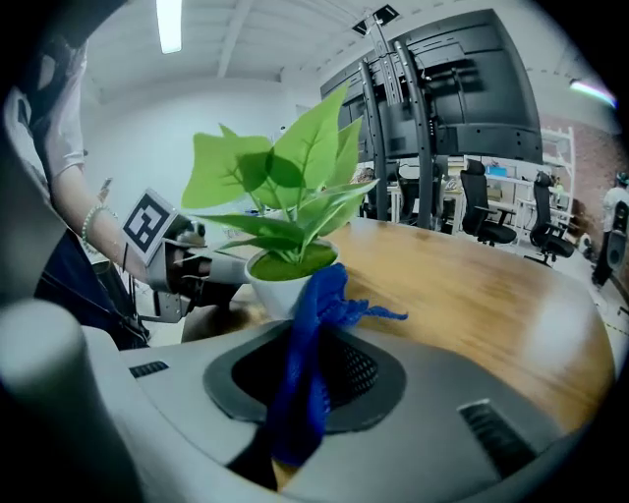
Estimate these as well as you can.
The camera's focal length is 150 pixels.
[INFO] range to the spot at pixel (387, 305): 169 mm.
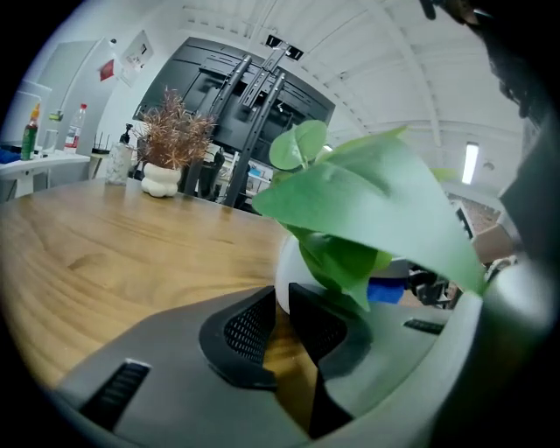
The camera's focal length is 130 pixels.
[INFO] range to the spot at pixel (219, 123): 549 mm.
